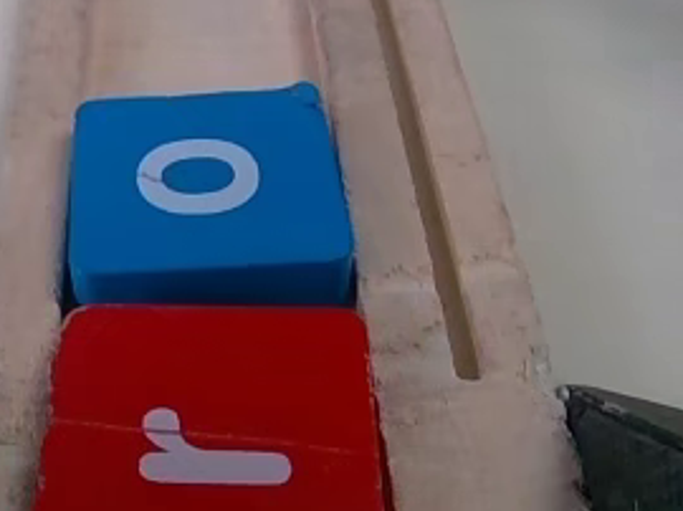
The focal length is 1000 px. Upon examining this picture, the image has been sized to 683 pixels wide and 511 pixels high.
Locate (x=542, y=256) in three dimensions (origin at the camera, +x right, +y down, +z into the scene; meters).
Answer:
(0.022, 0.000, 0.118)

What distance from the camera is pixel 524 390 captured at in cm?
10.1

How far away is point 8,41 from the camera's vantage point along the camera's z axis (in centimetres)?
14.5

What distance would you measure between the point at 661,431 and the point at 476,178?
0.042 metres

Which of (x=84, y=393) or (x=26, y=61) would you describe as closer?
(x=84, y=393)

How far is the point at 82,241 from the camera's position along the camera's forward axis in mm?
104

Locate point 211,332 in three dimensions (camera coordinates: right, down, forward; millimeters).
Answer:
(-13, 8, 99)

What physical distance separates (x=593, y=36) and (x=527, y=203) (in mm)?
37

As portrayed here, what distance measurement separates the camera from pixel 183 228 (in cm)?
10.8

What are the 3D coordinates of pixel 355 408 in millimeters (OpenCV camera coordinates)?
(1, 14, 94)

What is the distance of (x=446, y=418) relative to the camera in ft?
0.323

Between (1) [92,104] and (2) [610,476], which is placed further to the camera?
(1) [92,104]

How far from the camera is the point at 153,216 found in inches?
4.29

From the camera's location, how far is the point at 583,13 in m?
0.153

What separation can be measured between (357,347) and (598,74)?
6.3 cm

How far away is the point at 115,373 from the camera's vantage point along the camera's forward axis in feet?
0.311

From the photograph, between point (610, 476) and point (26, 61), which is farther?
point (26, 61)

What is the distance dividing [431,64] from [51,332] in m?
0.062

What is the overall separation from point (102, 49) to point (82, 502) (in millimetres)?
73

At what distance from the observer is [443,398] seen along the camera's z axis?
0.330 feet
